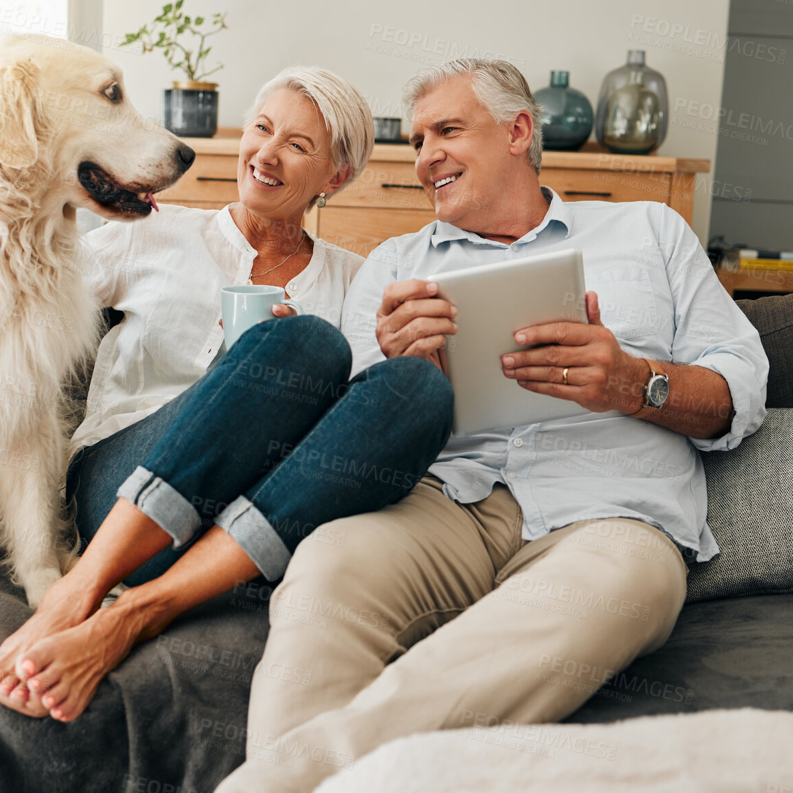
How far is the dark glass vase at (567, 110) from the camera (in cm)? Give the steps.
Opposite edges: (562, 70), (562, 150)
True span ≈ 31.5 cm
Span in pixels = 150 - 70 = 80 px
Focal length ≈ 850 px
Distance = focal length × true span / span in pixels = 850 × 31.5 / 80 = 334.7 cm
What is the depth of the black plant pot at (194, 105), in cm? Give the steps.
Opposite edges: (192, 80), (192, 137)
True span ≈ 22.6 cm
Span in pixels = 137 - 80 = 57 px
Distance = focal length × true span / span in pixels = 850 × 22.6 / 57 = 337.0 cm
